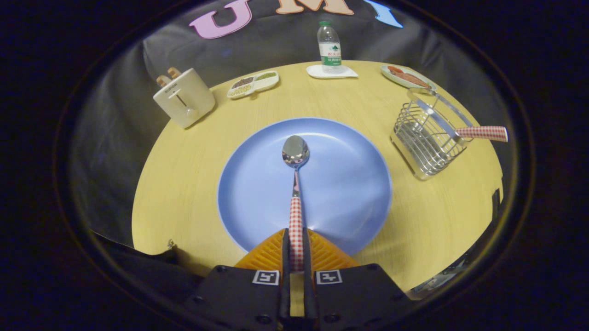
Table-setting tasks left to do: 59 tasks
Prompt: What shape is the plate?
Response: Round

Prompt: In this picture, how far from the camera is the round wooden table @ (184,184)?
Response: 223 mm.

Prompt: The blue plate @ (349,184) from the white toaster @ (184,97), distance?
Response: 418 mm.

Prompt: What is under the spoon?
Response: The spoon is over a blue plate.

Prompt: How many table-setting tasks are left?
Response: There are 59 table-setting tasks left.

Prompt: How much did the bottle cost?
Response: I can't tell the bottle's price from the photo.

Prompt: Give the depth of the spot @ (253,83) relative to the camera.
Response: 357 mm.

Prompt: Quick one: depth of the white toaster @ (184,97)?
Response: 247 mm.

